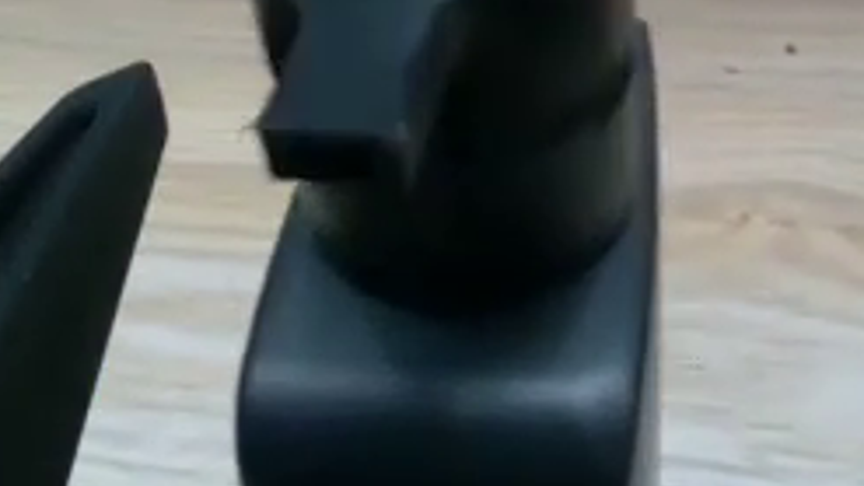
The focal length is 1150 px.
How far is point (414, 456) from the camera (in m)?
0.096
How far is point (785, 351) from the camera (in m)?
0.234
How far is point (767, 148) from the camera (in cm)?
27.3
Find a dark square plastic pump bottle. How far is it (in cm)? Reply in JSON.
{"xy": [449, 459], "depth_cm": 9.5}
